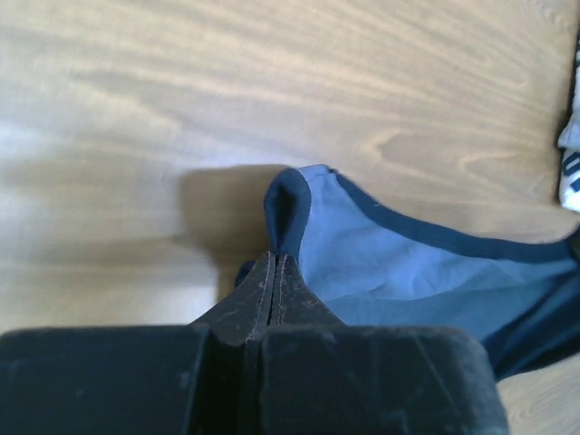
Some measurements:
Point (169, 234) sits 0.18 meters from the camera.
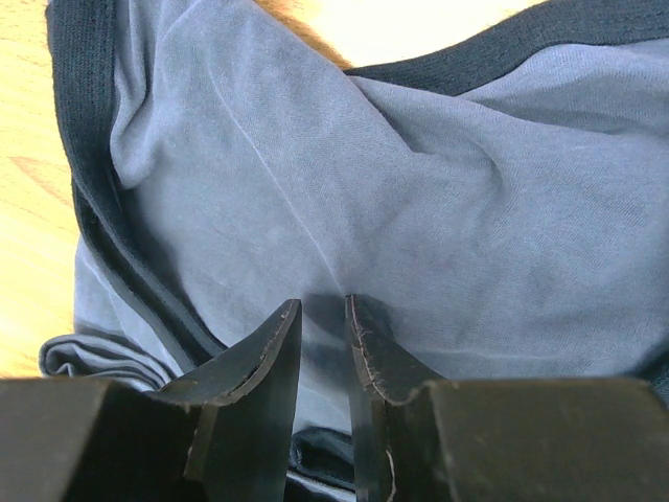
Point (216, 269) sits 0.17 meters from the camera.
